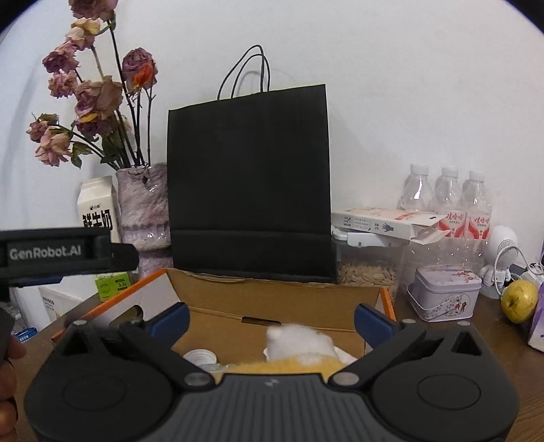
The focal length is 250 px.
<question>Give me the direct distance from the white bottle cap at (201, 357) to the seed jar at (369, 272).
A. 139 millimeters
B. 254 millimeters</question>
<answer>B. 254 millimeters</answer>
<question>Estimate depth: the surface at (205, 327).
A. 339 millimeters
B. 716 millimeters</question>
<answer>A. 339 millimeters</answer>
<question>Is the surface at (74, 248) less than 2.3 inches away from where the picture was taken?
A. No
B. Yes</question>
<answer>A. No</answer>
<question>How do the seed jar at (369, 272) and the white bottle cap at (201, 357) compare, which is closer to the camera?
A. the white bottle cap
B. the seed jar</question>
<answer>A. the white bottle cap</answer>
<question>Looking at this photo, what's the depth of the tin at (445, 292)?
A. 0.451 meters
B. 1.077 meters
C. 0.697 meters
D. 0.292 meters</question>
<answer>D. 0.292 meters</answer>
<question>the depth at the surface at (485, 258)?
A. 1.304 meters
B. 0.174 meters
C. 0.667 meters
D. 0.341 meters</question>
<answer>D. 0.341 meters</answer>
